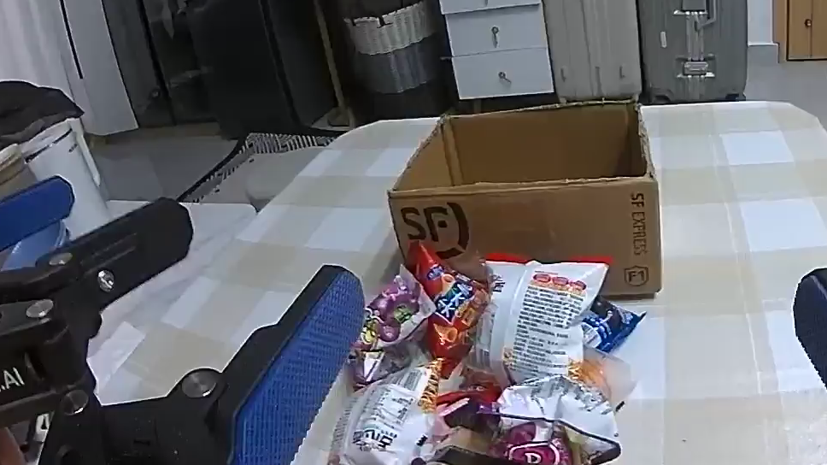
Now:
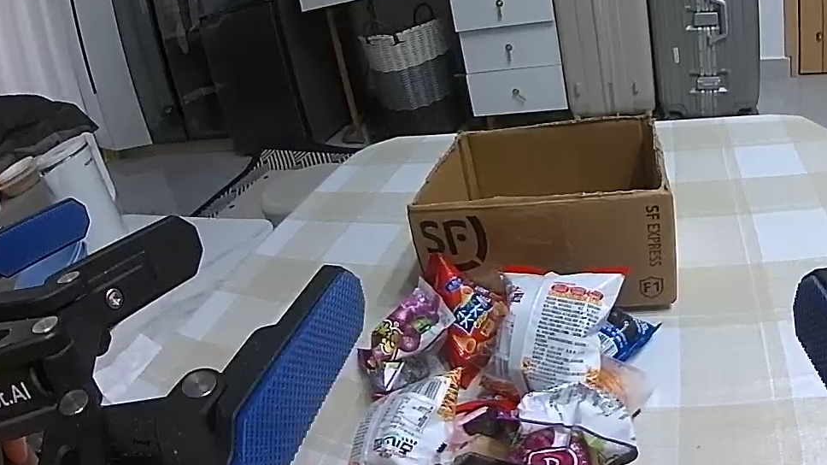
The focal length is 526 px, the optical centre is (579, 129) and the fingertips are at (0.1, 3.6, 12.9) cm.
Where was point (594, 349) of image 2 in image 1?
[576, 340]
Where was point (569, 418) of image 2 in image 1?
[550, 412]
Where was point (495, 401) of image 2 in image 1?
[477, 392]
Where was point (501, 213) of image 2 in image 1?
[483, 199]
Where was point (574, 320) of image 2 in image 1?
[556, 311]
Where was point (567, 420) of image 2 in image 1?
[549, 414]
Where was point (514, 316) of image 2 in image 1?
[495, 306]
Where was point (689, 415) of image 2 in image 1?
[674, 408]
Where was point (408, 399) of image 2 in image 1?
[388, 391]
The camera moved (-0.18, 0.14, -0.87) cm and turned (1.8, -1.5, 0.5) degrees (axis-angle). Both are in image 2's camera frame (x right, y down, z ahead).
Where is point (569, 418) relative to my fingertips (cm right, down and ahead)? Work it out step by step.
In image 1: (550, 412)
Lens distortion: too large to triangulate
Depth ~ 24.2 cm
Right of the camera ~ -0.5 cm
Down from the camera ~ 14.9 cm
From the fingertips = (right, down, depth) - fingertips = (-0.5, 14.9, 24.2) - (0.1, 3.6, 12.9) = (-0.6, 11.3, 11.3) cm
Between the fingers? no
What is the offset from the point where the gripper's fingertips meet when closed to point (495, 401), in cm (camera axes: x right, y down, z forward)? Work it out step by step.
In image 1: (477, 392)
Lens distortion: too large to triangulate
Depth ~ 30.2 cm
Right of the camera ~ -5.3 cm
Down from the camera ~ 17.4 cm
From the fingertips = (right, down, depth) - fingertips = (-5.3, 17.4, 30.2) - (0.1, 3.6, 12.9) = (-5.4, 13.8, 17.3) cm
Between the fingers? no
